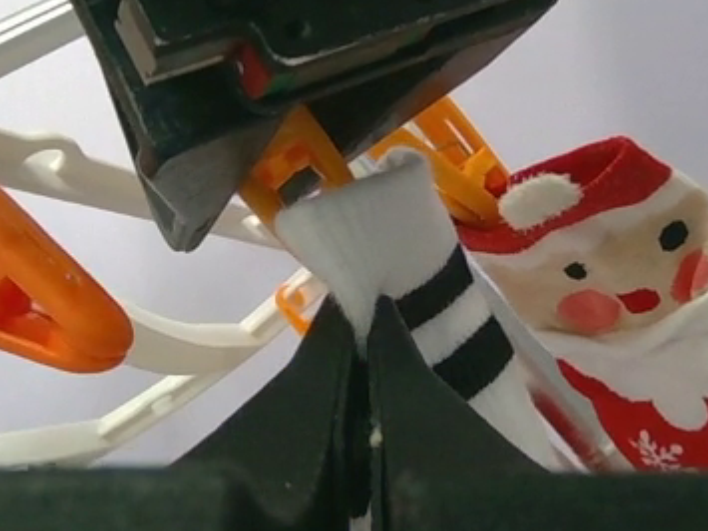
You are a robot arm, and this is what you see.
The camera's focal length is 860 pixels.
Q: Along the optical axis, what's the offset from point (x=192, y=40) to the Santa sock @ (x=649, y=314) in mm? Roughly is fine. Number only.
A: 124
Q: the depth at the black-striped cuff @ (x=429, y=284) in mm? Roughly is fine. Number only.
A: 143
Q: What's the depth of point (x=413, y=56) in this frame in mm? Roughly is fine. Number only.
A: 122
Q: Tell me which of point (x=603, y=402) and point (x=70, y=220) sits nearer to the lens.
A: point (x=603, y=402)
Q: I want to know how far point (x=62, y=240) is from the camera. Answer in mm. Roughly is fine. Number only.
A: 544
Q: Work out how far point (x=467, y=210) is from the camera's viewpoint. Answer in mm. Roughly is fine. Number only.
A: 237
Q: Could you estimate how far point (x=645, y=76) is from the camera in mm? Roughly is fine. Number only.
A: 608
